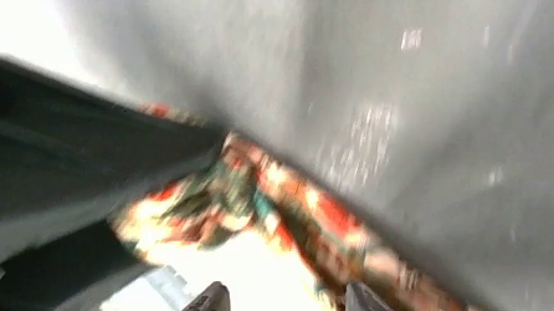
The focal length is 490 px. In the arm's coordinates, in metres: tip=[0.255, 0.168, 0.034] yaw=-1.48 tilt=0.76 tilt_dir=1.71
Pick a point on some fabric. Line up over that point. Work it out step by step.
Fabric: pixel (249, 193)
Where the gripper would land: (331, 252)
Offset right in the picture ≈ -0.033 m
Offset up in the picture ≈ 0.007 m
Picture right, in the arm's axes = (cos(yaw), sin(yaw)) = (cos(-1.48), sin(-1.48)) = (0.091, -0.996)
Picture up, in the arm's axes = (-sin(yaw), cos(yaw)) = (0.996, 0.091)
Move = offset right × picture right + offset up × picture up = -0.033 × (0.091, -0.996) + 0.007 × (0.996, 0.091) = (0.004, 0.034) m
Target = tip + move = (0.255, 0.168) + (0.004, 0.034) = (0.259, 0.202) m
Distance to move = √(0.004² + 0.034²) = 0.034 m
Lined up before the move (within 0.02 m)? 0.034 ≥ 0.02, so no
